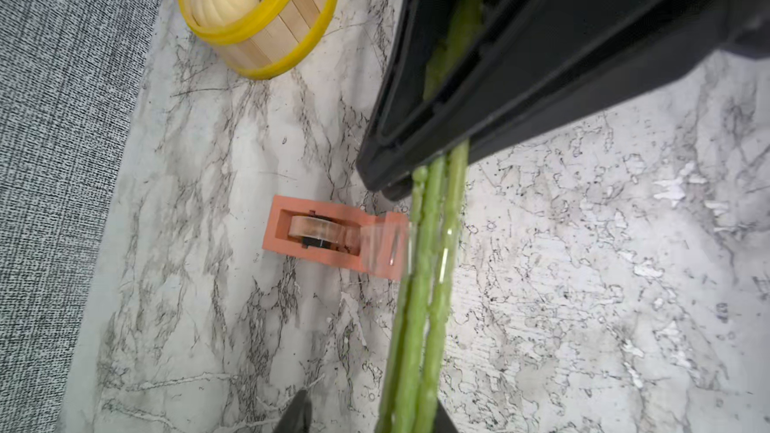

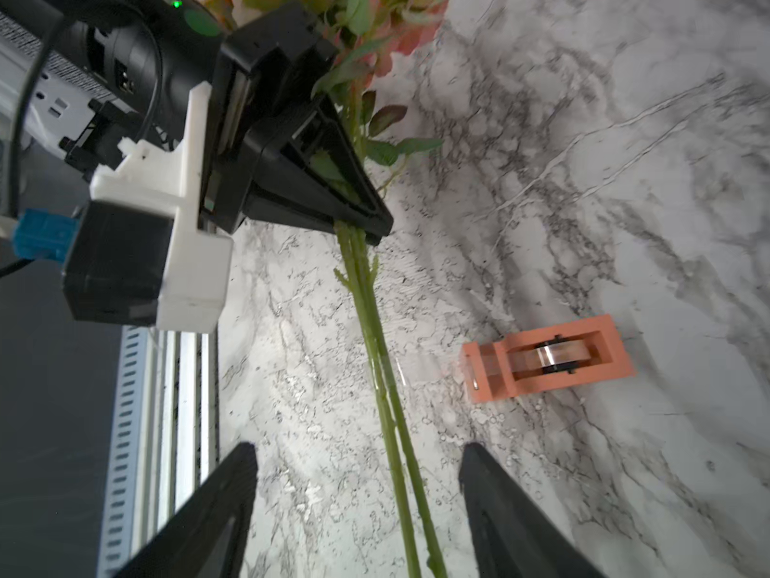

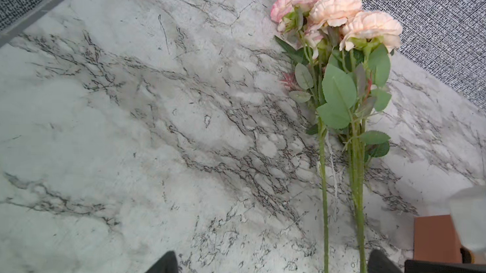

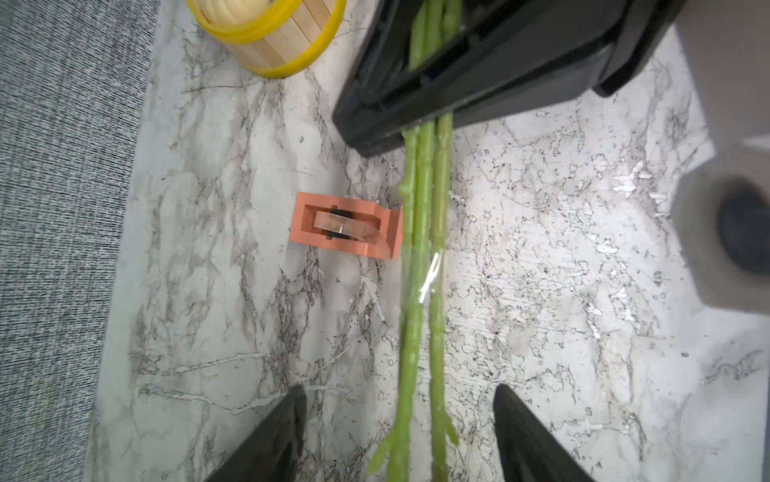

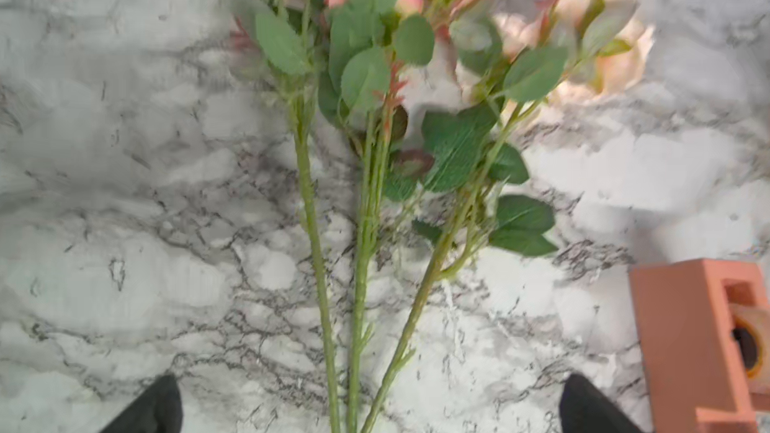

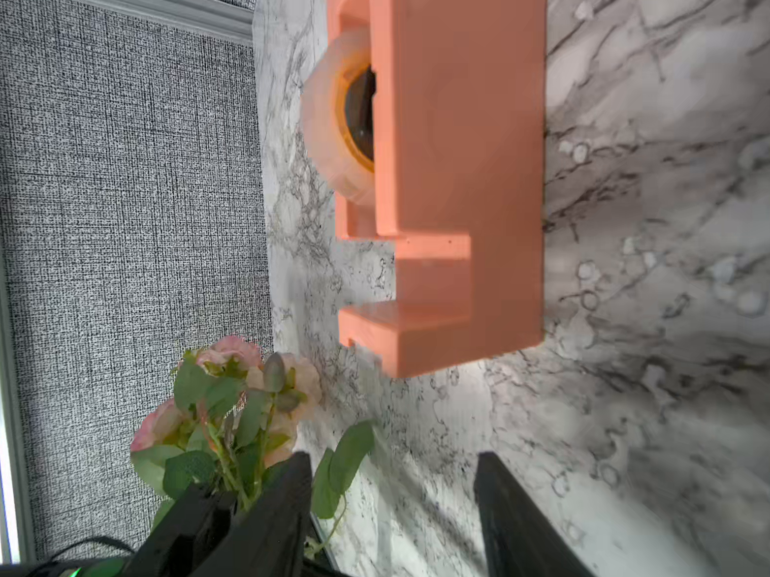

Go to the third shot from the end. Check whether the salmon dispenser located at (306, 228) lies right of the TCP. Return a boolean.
False
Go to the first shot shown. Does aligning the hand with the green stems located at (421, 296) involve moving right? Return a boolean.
True
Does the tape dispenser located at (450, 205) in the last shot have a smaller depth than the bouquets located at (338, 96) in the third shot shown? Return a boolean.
True
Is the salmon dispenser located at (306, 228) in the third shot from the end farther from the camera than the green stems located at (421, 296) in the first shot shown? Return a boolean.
True
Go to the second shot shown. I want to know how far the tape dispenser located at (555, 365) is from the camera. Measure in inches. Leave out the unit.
10
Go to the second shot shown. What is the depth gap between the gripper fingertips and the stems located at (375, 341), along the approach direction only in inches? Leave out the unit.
3
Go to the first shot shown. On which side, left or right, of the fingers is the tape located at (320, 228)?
left
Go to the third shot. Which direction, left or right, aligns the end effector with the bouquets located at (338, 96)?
right
